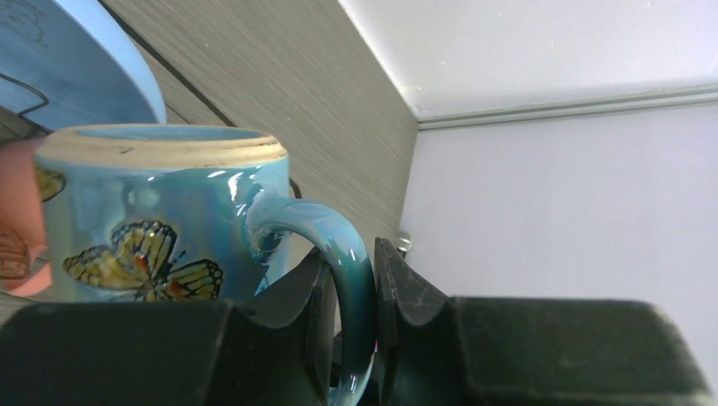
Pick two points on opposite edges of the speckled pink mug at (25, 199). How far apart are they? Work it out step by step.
Real size ≈ 10.3 cm
Endpoints: (25, 140), (25, 295)
Apparent size = 295 − 140 = 155 px
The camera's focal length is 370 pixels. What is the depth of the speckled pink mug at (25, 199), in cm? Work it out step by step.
Distance from the camera = focal length × real size ÷ apparent size = 370 × 10.3 ÷ 155 = 24.6 cm
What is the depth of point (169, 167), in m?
0.122
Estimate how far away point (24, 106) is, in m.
0.263
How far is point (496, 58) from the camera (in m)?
0.744
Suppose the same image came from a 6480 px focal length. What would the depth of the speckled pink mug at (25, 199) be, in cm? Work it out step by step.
Distance from the camera = focal length × real size ÷ apparent size = 6480 × 10.3 ÷ 155 = 430.6 cm
